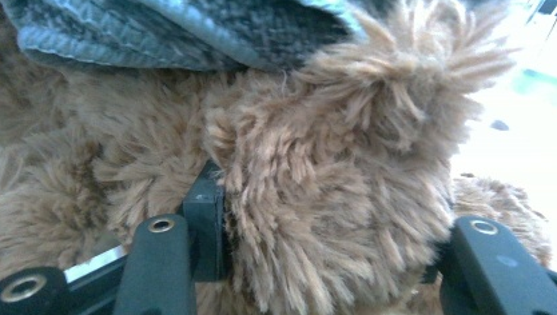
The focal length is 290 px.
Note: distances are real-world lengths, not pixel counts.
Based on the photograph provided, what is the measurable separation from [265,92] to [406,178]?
0.141ft

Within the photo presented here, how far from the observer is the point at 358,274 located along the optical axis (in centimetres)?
7.0

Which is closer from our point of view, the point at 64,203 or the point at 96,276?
the point at 96,276

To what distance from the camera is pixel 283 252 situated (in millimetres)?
72

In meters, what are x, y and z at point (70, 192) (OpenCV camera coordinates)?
(-0.082, 0.014, 0.114)

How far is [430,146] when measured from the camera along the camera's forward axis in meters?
0.070

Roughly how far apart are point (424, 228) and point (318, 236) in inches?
0.99

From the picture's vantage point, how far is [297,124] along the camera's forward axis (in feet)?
0.246

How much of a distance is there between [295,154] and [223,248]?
0.032m

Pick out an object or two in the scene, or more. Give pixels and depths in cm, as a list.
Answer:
- brown plush limb (330,198): 7.2 cm

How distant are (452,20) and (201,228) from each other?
0.260 ft

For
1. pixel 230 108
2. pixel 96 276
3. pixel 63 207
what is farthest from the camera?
pixel 63 207

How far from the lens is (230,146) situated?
8.2 cm

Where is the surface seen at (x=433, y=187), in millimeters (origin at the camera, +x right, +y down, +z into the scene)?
(37, 7, 70)

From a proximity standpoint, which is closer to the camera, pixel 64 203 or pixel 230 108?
pixel 230 108

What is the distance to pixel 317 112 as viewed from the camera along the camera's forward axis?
74 millimetres

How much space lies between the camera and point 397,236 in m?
0.070

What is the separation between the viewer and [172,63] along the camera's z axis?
0.087 meters
